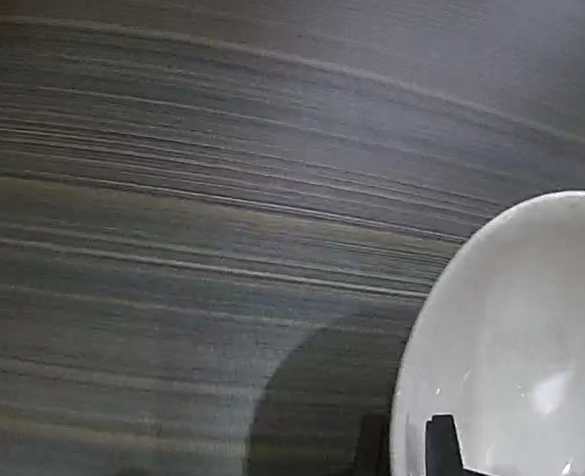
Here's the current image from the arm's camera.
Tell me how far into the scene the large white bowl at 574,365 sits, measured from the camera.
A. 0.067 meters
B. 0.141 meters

B.

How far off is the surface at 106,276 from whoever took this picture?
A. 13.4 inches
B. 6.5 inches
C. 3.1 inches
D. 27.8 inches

B.

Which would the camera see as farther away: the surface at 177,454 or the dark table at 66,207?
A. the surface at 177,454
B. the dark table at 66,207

B.

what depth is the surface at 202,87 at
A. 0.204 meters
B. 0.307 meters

A.

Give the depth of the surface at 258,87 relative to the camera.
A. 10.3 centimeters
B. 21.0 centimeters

B.

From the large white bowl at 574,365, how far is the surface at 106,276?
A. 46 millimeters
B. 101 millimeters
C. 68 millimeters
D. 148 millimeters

D.

